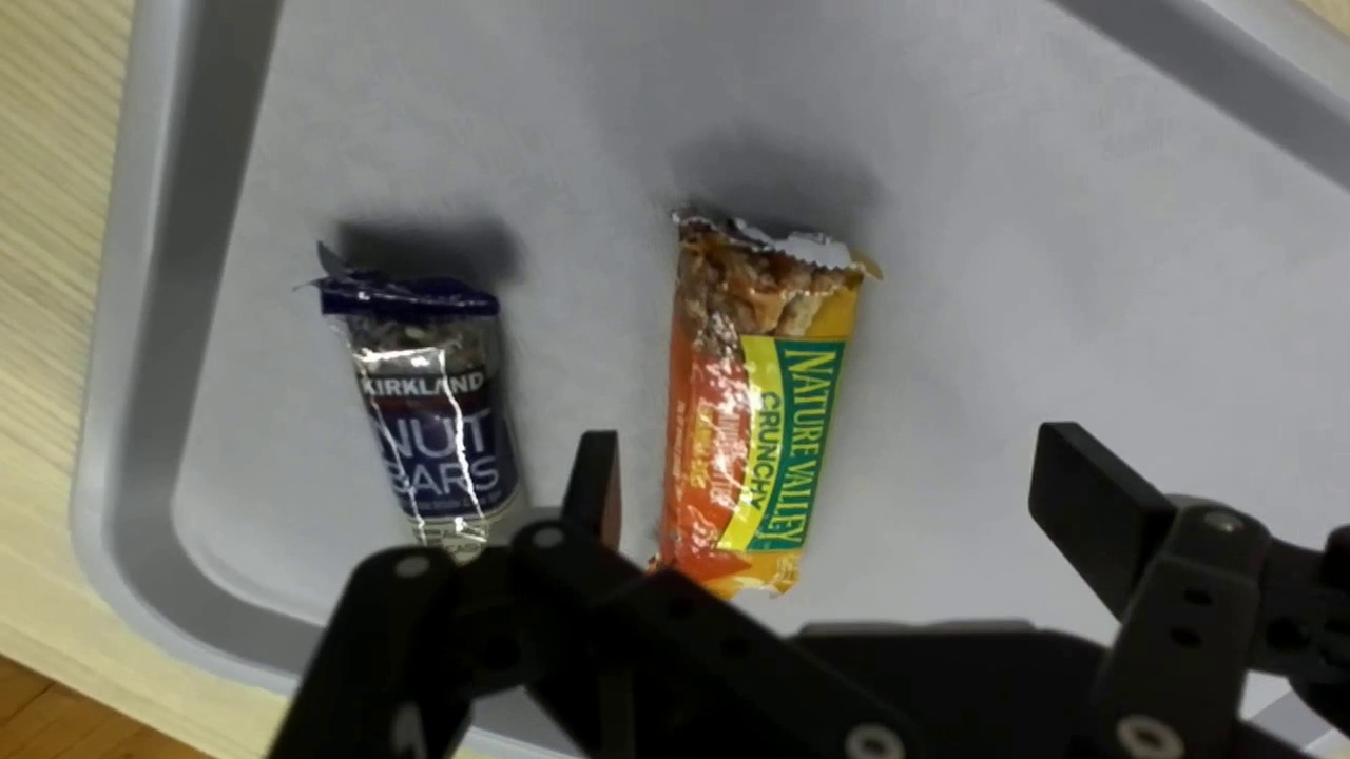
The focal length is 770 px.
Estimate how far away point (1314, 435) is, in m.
0.222
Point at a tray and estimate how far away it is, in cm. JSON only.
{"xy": [980, 263], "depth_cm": 19.4}
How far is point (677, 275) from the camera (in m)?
0.184
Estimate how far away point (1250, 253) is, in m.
0.193
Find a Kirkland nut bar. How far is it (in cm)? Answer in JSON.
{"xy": [427, 411], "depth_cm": 19.5}
